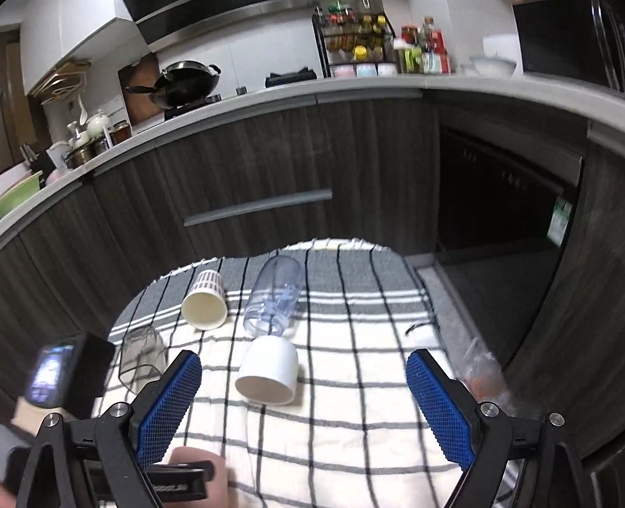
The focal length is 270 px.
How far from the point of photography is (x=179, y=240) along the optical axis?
41.26 inches

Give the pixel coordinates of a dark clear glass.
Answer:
(142, 359)

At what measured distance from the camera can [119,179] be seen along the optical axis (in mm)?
872

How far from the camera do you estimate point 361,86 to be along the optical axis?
0.745 metres

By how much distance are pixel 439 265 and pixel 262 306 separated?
90.7 cm

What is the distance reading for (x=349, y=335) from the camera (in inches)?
14.15

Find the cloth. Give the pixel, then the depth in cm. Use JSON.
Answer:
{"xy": [343, 438], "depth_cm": 23.8}

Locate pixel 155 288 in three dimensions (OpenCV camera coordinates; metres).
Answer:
(-0.352, 0.071, 0.536)

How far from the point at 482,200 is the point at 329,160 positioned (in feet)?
1.692

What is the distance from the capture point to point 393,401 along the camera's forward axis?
0.265 meters

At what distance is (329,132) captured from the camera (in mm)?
848

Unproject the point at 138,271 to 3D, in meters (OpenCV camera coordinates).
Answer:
(-0.845, 0.071, 1.128)

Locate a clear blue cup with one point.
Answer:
(275,298)

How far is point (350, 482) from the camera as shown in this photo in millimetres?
193

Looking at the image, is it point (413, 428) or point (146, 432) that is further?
point (413, 428)

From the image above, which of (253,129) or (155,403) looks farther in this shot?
(253,129)

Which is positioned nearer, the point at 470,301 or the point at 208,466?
the point at 208,466

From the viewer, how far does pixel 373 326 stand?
0.366m

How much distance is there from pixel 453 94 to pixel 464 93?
0.229 ft

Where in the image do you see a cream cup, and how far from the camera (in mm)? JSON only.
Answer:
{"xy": [205, 300], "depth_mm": 389}

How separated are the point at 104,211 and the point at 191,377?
1.240 meters

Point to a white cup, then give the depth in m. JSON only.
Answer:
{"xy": [269, 371], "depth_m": 0.258}
